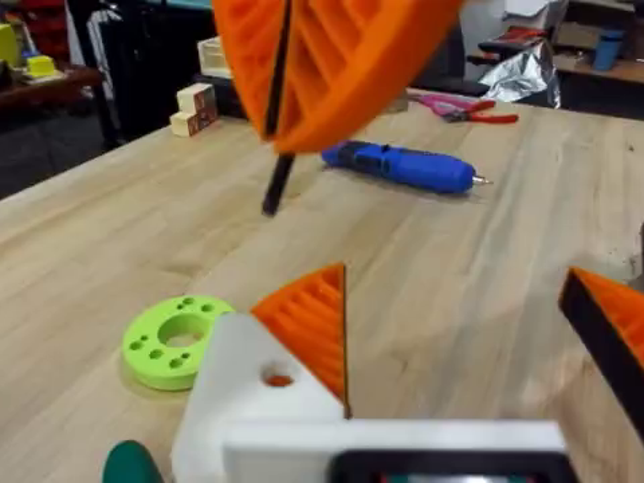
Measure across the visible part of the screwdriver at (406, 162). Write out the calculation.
Physical size ≈ 4.2 cm
Edge pixels: (403, 182), (409, 149)
Apparent size = √((409 − 403)² + (182 − 149)²) = 34 px
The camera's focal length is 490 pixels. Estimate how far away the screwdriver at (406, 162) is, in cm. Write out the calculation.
Distance = focal length × physical size ÷ apparent size = 490 × 4.2 ÷ 34 = 60.5 cm
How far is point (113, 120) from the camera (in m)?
2.38
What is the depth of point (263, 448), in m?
0.10
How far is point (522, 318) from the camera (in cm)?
42.2
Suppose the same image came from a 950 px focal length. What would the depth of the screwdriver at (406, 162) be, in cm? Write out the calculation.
Distance = focal length × physical size ÷ apparent size = 950 × 4.2 ÷ 34 = 117.4 cm
